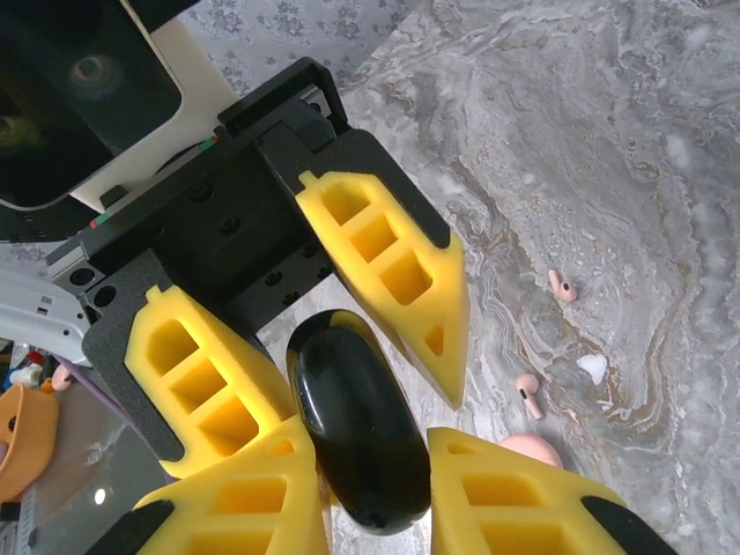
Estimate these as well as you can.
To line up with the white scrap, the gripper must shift right.
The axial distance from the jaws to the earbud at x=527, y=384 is 0.193 m.
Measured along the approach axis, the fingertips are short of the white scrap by 0.192 m.
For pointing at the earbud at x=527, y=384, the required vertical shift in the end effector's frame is down.
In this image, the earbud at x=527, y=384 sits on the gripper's right.
